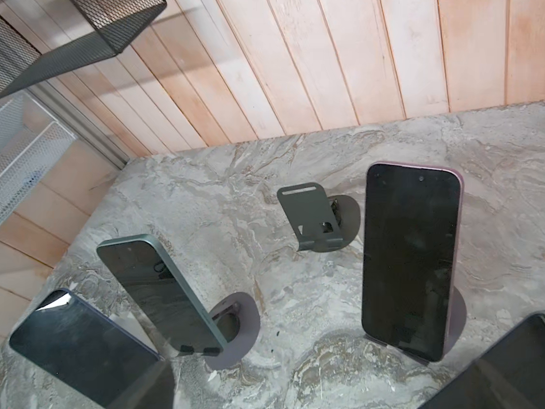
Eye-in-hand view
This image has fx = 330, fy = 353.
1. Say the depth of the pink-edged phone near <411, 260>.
Its depth is about 235 millimeters.
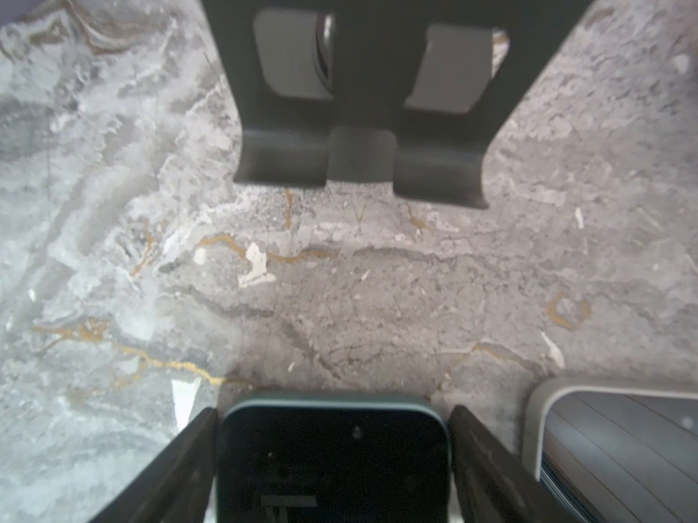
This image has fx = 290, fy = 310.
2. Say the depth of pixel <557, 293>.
Its depth is about 101 millimeters.
